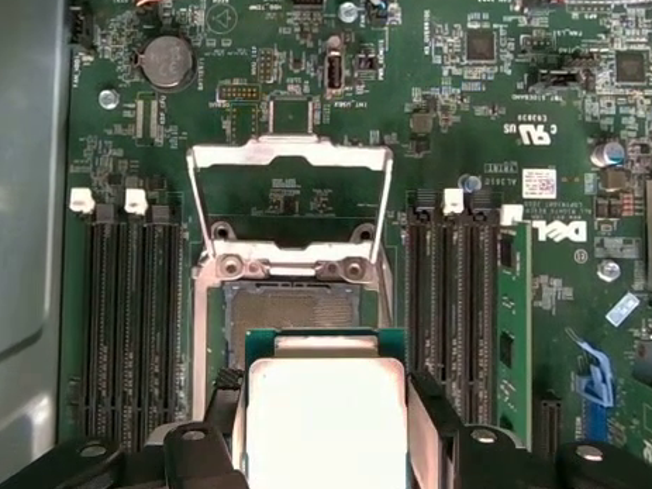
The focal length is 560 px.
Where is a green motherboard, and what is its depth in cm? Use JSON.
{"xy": [538, 116], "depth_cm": 21.6}
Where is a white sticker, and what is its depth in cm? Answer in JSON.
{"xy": [538, 181], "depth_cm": 21.5}
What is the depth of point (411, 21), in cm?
22.0
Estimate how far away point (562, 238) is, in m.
0.214
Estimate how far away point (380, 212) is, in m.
0.209
